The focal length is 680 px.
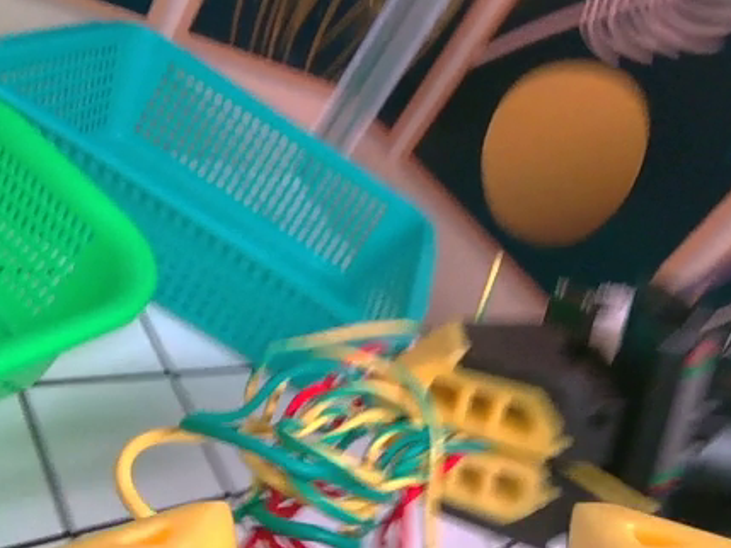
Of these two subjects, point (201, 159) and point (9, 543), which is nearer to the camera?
point (9, 543)

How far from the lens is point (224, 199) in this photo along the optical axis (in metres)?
0.684

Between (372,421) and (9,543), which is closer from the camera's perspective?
(372,421)

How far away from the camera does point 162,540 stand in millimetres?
81

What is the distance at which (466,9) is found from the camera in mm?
752

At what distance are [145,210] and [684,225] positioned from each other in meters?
0.447

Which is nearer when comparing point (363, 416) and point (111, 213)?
point (363, 416)

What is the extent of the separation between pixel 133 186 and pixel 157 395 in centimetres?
13.7

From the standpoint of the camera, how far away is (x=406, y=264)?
60.5cm

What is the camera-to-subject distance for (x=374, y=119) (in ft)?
2.750

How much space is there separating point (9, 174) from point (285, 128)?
0.293 m

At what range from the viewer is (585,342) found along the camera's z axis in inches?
9.13

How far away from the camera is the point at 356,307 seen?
0.637 metres

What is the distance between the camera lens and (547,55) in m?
0.682

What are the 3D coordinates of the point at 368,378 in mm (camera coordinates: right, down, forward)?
(1, 31, 196)

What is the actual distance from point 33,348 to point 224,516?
0.799ft

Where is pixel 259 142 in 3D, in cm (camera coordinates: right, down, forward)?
(-10.3, -12.9, 66.9)

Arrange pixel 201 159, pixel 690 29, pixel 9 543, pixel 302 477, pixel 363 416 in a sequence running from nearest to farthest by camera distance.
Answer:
pixel 302 477 → pixel 363 416 → pixel 9 543 → pixel 690 29 → pixel 201 159

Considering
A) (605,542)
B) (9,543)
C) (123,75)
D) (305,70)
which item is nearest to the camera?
(605,542)

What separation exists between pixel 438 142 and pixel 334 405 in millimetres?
621

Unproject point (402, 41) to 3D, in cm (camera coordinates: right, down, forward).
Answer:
(4.4, -27.1, 79.1)

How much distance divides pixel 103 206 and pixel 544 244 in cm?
43.3

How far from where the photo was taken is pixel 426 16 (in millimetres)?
775
